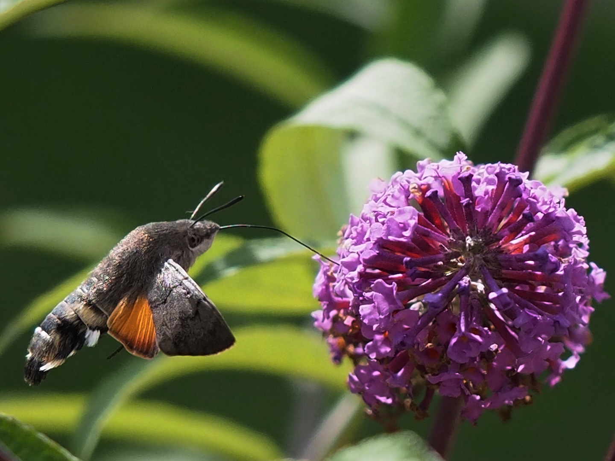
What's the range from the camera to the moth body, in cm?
~20.3 centimetres
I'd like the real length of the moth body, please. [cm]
~3.8 centimetres
